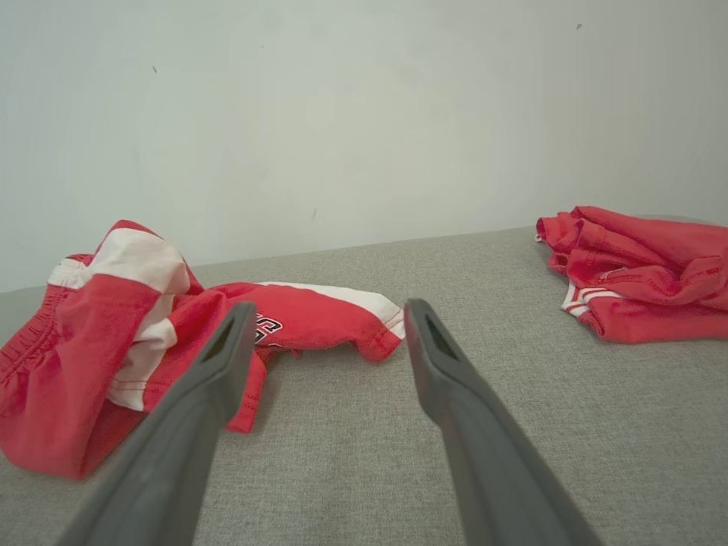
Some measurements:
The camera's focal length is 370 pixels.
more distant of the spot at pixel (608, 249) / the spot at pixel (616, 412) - The spot at pixel (608, 249)
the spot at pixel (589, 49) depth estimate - 49 centimetres
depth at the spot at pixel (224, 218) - 61 centimetres
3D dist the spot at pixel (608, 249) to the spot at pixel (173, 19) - 59 centimetres
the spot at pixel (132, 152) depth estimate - 58 centimetres
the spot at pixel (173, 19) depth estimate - 50 centimetres
